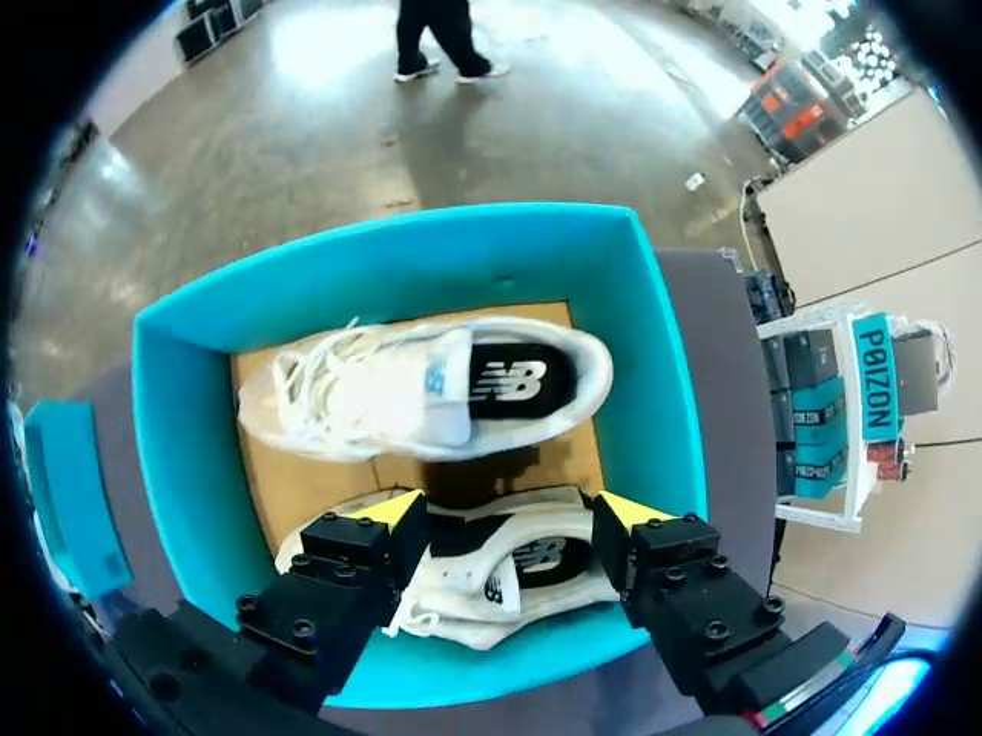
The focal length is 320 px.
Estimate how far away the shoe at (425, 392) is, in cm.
17.4
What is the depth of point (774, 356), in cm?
97.3
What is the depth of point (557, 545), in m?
0.242
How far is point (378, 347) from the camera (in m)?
0.179
